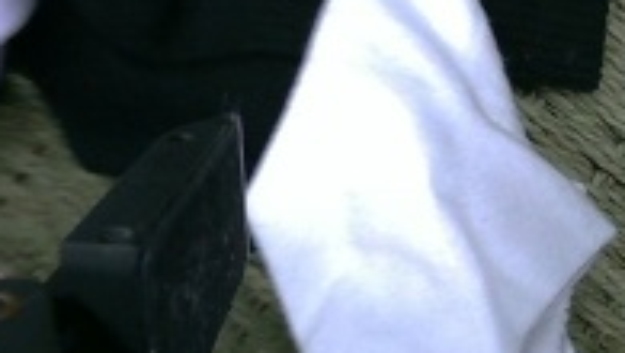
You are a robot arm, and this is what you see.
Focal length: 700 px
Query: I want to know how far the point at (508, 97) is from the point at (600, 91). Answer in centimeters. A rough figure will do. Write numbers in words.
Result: four centimetres
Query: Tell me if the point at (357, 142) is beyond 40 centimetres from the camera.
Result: no
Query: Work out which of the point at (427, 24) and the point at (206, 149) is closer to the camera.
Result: the point at (206, 149)
